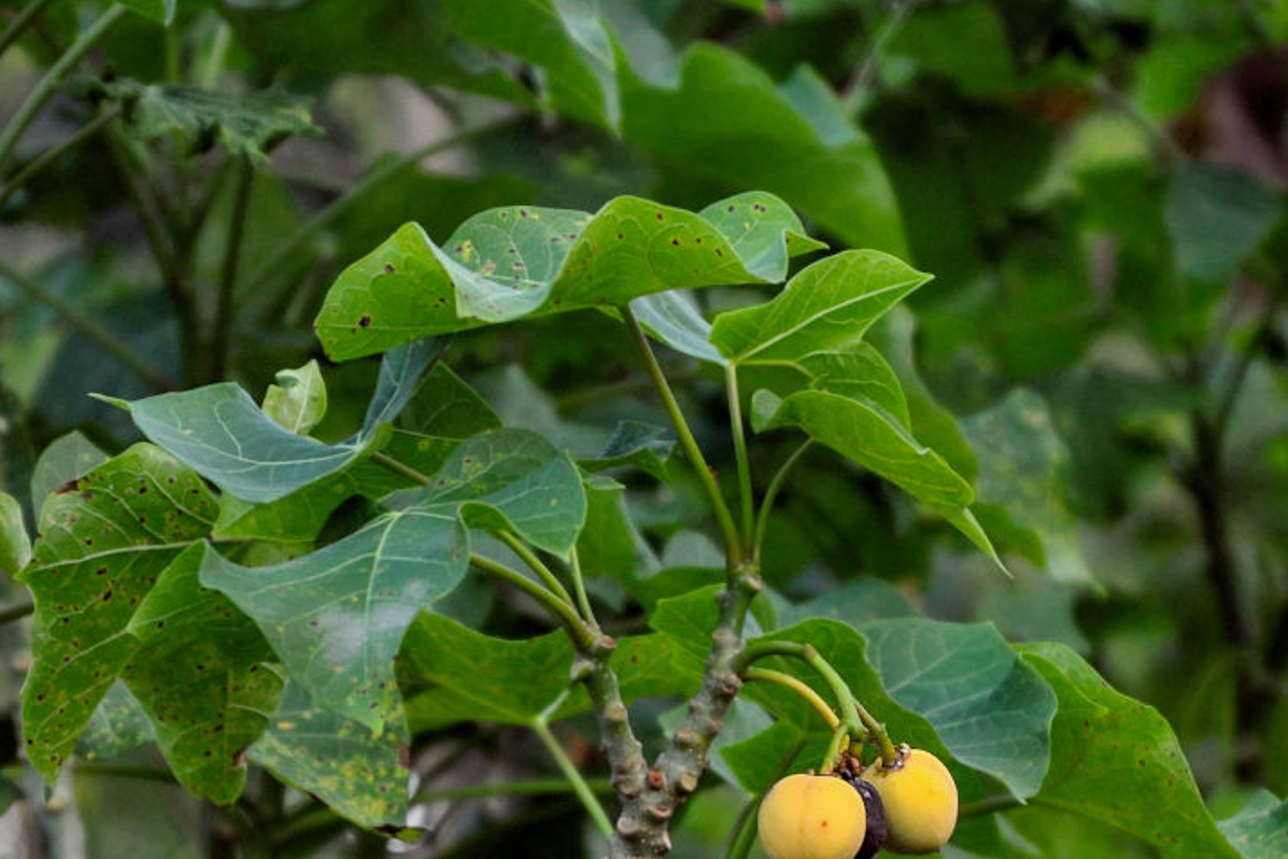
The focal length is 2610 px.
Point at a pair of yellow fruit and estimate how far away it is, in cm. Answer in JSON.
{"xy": [859, 814], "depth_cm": 63.8}
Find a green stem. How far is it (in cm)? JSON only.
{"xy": [690, 446], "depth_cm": 65.3}
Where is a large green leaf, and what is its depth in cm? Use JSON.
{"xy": [551, 266], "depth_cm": 63.2}
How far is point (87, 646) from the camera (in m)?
0.676
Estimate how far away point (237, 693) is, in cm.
70.5
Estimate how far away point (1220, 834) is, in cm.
73.5
